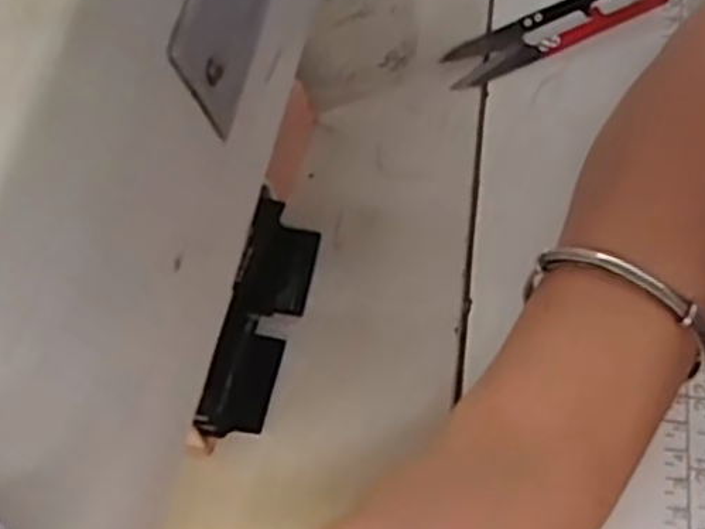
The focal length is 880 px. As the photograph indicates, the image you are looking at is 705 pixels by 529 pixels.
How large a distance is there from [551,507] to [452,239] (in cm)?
12.8

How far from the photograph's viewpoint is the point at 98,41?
0.120 metres

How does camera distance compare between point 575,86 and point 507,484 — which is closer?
point 507,484

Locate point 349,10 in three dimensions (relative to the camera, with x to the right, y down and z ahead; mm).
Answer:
(0, -94, 331)

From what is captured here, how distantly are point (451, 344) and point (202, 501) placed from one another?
0.334 ft

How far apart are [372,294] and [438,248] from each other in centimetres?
3.2

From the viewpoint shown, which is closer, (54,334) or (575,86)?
(54,334)

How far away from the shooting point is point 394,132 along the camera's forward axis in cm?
36.1

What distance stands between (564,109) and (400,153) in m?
0.070

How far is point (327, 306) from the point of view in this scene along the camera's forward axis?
13.00 inches

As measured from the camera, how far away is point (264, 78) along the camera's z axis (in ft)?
0.550

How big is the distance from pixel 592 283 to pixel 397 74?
5.83 inches

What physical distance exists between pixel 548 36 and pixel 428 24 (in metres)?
0.051

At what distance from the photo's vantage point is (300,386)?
1.038 ft

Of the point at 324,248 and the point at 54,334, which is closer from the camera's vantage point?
the point at 54,334

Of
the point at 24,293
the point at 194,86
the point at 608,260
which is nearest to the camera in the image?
the point at 24,293

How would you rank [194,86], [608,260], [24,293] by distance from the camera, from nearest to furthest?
[24,293], [194,86], [608,260]

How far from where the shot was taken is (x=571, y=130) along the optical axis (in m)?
0.349

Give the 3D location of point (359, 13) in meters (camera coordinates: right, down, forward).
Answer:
(0.004, -0.094, 0.334)

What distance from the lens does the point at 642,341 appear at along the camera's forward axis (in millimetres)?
256

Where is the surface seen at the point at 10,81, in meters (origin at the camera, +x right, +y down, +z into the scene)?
(-0.040, -0.022, 0.110)

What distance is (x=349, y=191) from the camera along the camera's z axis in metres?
0.351

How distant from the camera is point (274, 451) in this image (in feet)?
1.009
